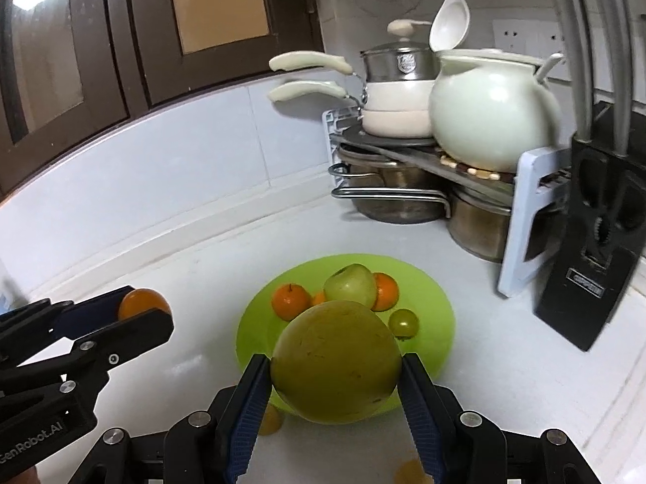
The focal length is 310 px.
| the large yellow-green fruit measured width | 47 mm |
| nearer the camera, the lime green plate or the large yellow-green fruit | the large yellow-green fruit |
